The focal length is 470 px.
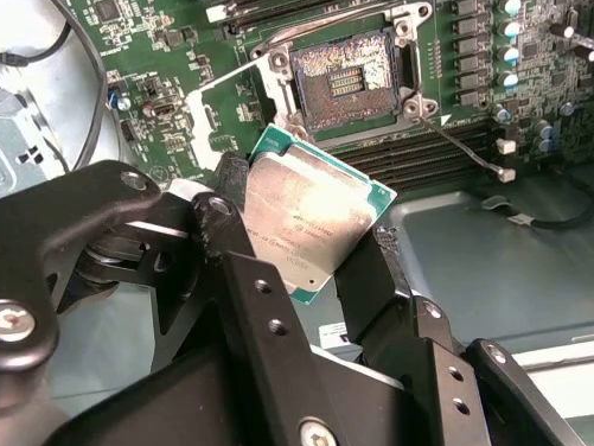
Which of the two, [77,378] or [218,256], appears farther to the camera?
[77,378]

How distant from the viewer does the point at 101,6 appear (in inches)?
10.08

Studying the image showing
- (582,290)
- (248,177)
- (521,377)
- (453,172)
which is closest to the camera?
(521,377)

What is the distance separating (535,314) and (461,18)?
16.4cm

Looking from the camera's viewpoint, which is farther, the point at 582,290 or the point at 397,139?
the point at 397,139

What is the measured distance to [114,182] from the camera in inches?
3.94

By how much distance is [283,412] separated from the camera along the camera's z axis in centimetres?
6.4

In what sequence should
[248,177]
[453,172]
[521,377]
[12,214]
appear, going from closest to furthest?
[12,214] < [521,377] < [248,177] < [453,172]

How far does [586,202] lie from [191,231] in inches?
10.44

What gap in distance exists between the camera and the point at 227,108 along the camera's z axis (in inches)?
11.43

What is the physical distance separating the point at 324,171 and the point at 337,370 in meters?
0.069

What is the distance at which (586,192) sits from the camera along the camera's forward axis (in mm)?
293

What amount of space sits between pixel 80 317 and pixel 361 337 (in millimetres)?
245

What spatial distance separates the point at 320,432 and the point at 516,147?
28.5 cm

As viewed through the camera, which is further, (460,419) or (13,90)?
(13,90)

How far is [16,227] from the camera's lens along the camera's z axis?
0.249 ft

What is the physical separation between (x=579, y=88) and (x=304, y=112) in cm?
16.6

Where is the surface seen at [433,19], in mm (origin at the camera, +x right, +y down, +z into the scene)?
(75, -113, 268)

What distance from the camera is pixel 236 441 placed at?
6.4 cm

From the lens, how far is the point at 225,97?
0.287 m

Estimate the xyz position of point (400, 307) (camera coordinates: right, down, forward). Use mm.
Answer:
(26, 22, 122)

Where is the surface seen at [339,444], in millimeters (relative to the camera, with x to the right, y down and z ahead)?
(6, 31, 64)

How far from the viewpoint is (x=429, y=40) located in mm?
274
